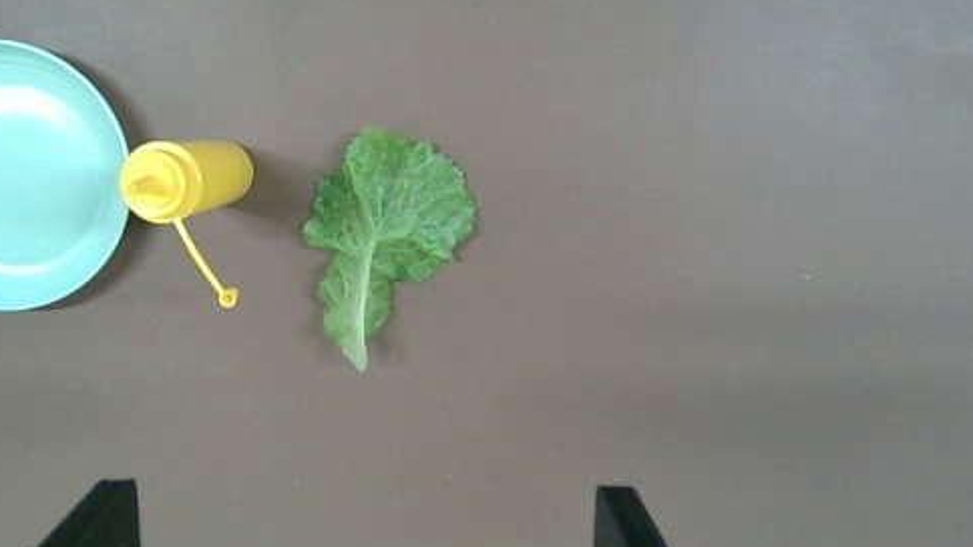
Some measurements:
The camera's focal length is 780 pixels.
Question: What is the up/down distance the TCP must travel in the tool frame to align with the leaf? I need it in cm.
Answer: up: 2

